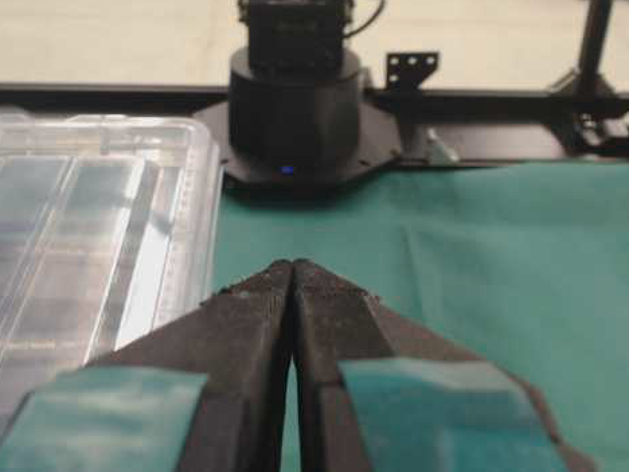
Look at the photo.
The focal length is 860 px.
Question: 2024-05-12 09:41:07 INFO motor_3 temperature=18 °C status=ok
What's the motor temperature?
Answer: 18 °C

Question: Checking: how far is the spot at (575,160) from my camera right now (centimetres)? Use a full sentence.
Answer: From where the picture was taken, the spot at (575,160) is about 83.6 centimeters away.

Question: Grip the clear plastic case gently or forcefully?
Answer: Gently

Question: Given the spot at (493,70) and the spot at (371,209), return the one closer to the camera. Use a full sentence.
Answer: In the comparison between the spot at (493,70) and the spot at (371,209), the closer to the camera is the spot at (371,209).

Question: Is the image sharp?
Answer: No, it's rather soft and blurry, especially toward the background.

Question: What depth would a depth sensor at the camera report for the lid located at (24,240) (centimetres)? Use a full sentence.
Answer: The picture puts the lid located at (24,240) at a depth of 51.1 centimeters.

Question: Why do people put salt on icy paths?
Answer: Salt lowers the freezing point of water, which helps the ice melt.

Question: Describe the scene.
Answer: A dark gripper with teal patches on its fingers points over a green cloth. A clear plastic case with compartments sits on the left, and a black robot base is mounted on a dark frame at the back.

